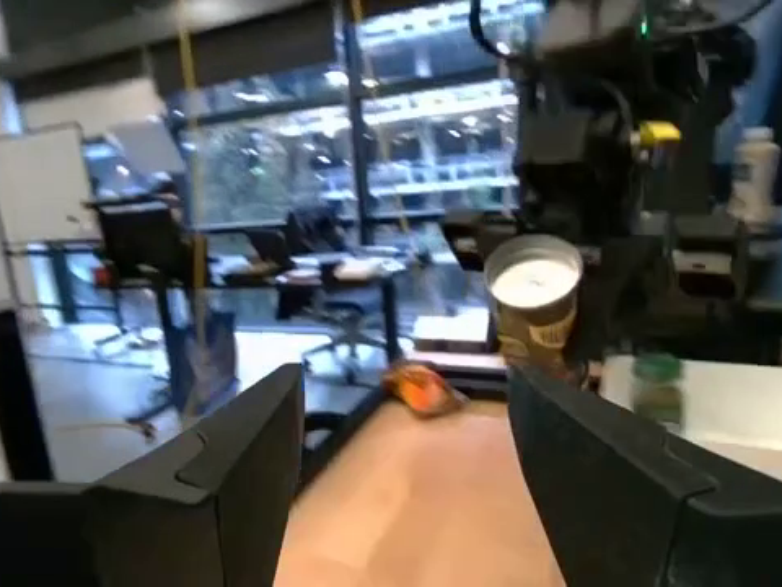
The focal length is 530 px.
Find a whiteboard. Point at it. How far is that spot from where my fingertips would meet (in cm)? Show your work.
Where the fingertips would meet: at (394, 391), depth ≈ 11.0 cm
Whiteboard: at (38, 180), depth ≈ 383.9 cm
Forward = object depth - fingertip depth = 383.9 - 11.0 = 372.9 cm
Right of the fingertips ≈ -226.2 cm
Down from the fingertips ≈ -88.7 cm
Straight-line distance = sqrt(forward^2 + right^2 + down^2) = sqrt(372.9^2 + (-226.2)^2 + (-88.7)^2) = 445.1 cm
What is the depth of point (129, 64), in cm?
374.9
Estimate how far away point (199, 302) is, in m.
2.735
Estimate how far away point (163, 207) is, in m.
2.256
